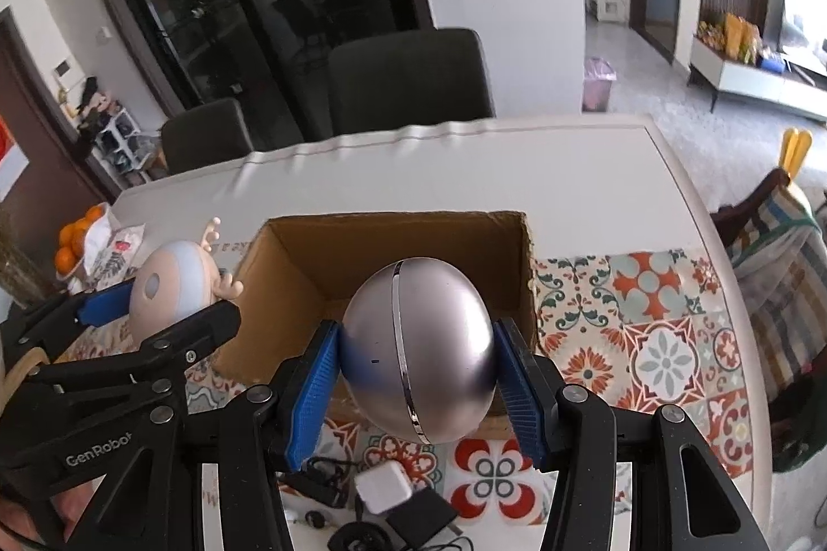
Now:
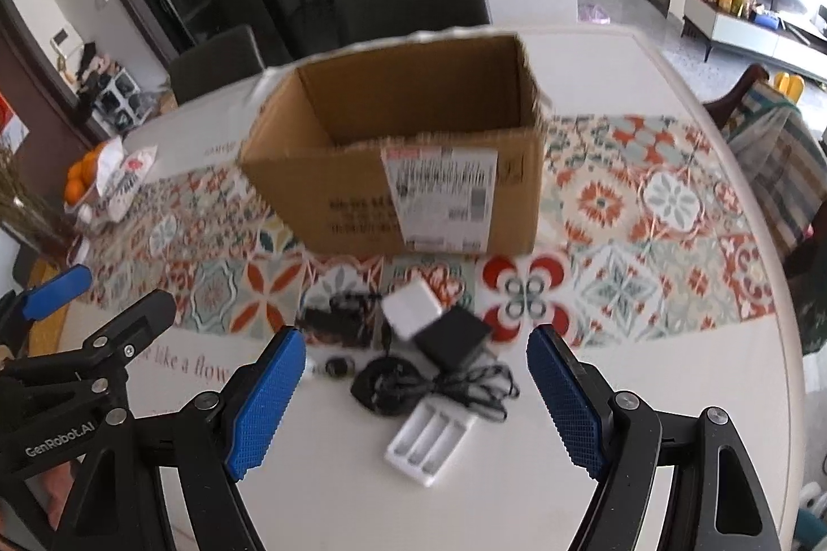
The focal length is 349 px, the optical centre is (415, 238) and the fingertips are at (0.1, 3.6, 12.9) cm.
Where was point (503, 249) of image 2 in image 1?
[477, 431]
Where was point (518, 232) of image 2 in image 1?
[496, 417]
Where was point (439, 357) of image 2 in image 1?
[405, 536]
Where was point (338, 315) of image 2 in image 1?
[314, 478]
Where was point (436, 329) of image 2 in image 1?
[404, 510]
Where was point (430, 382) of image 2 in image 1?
out of view
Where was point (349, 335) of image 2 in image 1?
[325, 499]
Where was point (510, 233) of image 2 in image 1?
[488, 417]
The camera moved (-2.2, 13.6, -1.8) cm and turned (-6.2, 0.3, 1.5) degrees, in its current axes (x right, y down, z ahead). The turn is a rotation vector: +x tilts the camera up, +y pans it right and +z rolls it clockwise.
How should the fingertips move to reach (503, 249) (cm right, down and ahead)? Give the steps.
Match in image 1: (477, 431)
Lens distortion: too large to triangulate
Depth by eye ≈ 30.6 cm
Right of the camera = (x - centre x) * depth / focal length = (503 - 415) * 30.6 / 349 = 7.7 cm
Down from the camera = (y - centre y) * depth / focal length = (249 - 238) * 30.6 / 349 = 1.0 cm
Offset = (right, down, depth) - fingertips = (7.7, 1.0, 30.6) - (0.1, 3.6, 12.9) = (7.6, -2.6, 17.7) cm
Between the fingers? no
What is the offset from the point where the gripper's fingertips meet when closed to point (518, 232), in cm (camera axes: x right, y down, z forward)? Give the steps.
Match in image 1: (496, 417)
Lens distortion: too large to triangulate
Depth by eye ≈ 27.7 cm
Right of the camera ≈ 8.4 cm
Down from the camera ≈ -0.5 cm
Offset = (right, down, depth) - fingertips = (8.4, -0.5, 27.7) - (0.1, 3.6, 12.9) = (8.3, -4.1, 14.8) cm
Between the fingers? no
